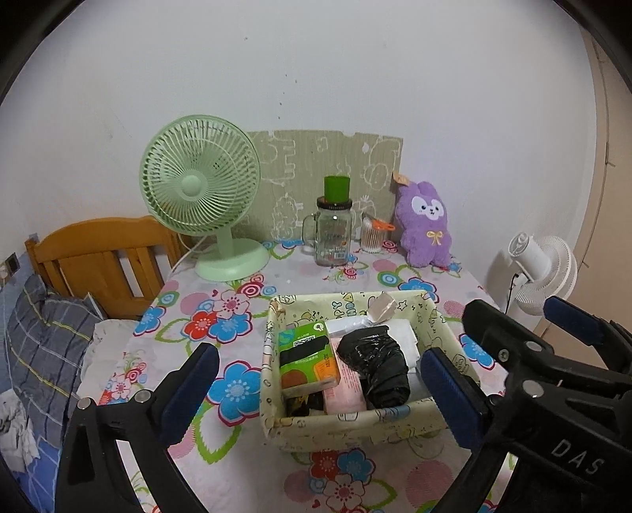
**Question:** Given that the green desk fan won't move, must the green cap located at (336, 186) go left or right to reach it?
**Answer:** Left

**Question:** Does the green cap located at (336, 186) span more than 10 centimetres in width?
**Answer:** No

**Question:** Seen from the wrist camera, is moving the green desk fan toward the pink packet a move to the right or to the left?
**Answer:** Right

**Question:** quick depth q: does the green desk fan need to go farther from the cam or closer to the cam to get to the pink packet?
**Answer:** Closer

